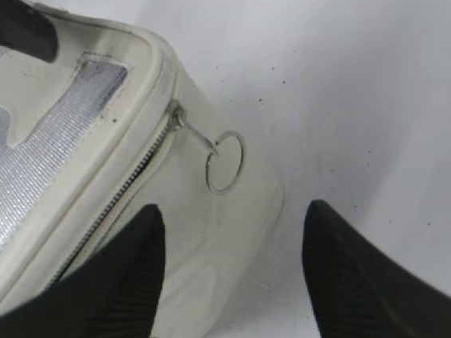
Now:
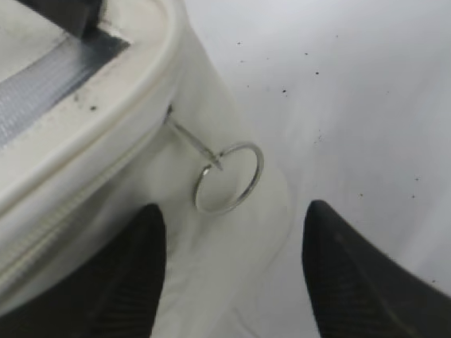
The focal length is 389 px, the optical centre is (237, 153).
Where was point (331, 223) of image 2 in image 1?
on the gripper
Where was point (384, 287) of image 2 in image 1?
on the gripper
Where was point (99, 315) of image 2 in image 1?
on the gripper
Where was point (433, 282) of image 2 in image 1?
[375, 214]
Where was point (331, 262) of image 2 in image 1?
on the gripper
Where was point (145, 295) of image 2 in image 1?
on the gripper
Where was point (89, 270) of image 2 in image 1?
on the gripper
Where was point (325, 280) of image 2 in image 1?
on the gripper
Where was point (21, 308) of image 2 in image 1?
on the gripper
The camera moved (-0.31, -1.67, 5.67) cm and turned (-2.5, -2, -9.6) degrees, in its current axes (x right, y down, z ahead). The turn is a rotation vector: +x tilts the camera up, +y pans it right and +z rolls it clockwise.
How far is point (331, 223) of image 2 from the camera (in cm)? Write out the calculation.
Same point in image 1: it moves with the camera, so can't triangulate
Depth by eye ≈ 10.2 cm
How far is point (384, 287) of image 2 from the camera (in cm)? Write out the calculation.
Same point in image 1: it moves with the camera, so can't triangulate
Depth by eye ≈ 7.4 cm
